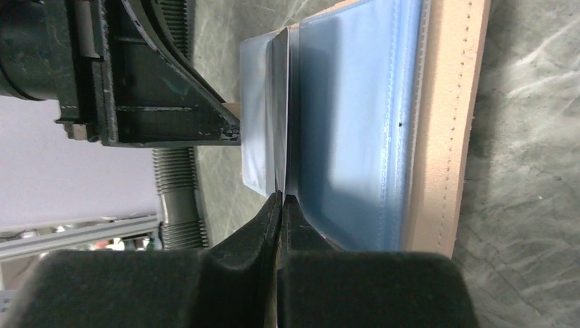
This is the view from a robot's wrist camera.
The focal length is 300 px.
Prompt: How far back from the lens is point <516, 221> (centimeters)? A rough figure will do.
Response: 8

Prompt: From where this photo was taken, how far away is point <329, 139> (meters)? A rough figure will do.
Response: 0.13

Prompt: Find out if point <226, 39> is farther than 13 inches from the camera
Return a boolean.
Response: False

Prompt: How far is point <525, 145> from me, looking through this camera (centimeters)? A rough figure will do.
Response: 8

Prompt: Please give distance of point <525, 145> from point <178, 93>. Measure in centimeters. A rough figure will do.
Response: 18

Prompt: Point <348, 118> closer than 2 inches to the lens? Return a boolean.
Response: False

